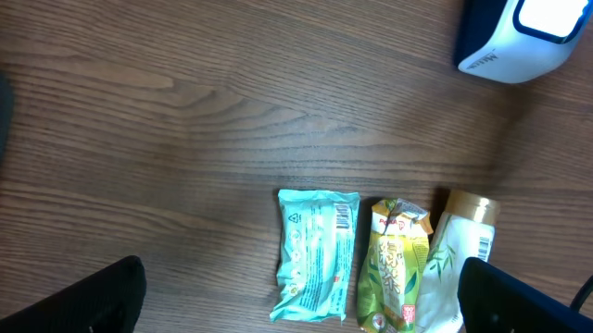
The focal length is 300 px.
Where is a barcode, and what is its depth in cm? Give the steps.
Pixel: (343, 209)
Opposite edges: (342, 204), (344, 228)
Size in the image = sqrt((344 - 342)**2 + (228 - 204)**2) = 24 px
True size ~ 2.3 cm
Distance from the camera = focal length * true size / size in the image = 300 * 2.3 / 24 = 28.8 cm
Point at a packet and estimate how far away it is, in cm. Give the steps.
Pixel: (320, 212)
Opposite edges: (280, 254), (351, 259)
Size in the image = sqrt((351 - 280)**2 + (259 - 254)**2) = 71 px
True size ~ 6.9 cm
Distance from the camera = focal length * true size / size in the image = 300 * 6.9 / 71 = 29.2 cm
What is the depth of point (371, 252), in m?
0.296
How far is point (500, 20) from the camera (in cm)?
27.6
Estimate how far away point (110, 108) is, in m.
0.273
